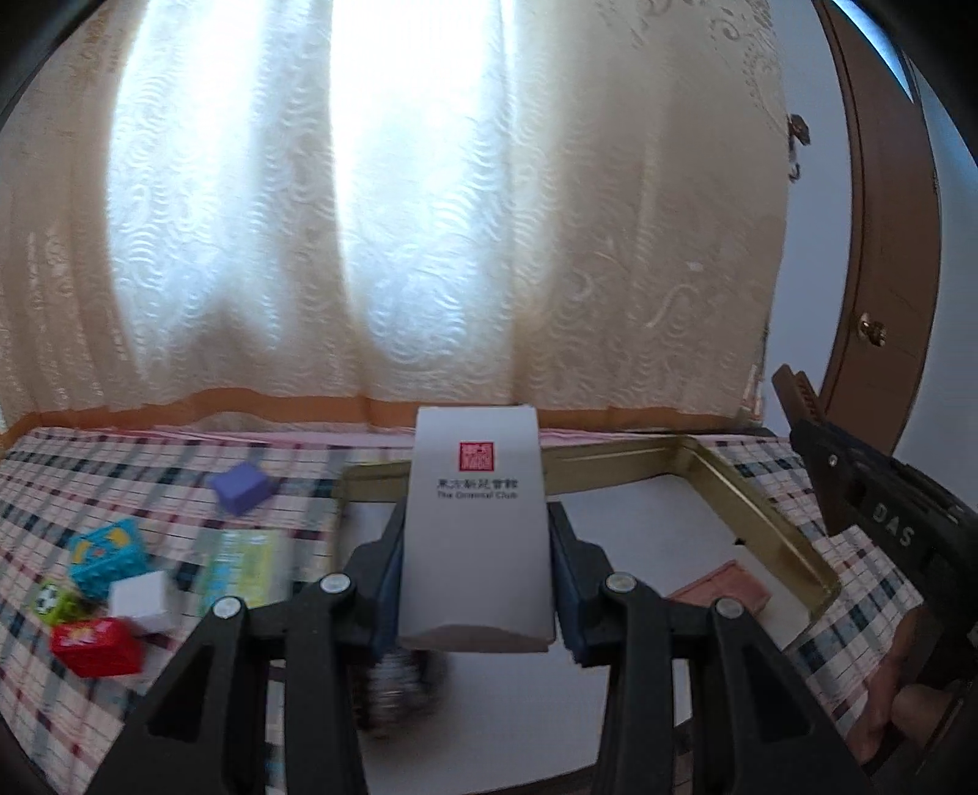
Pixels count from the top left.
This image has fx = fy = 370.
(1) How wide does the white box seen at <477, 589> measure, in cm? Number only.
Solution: 3.9
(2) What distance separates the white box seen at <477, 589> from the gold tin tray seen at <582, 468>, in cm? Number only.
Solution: 20.6
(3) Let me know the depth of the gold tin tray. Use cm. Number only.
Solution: 27.9
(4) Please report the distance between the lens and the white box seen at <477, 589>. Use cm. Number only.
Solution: 8.9
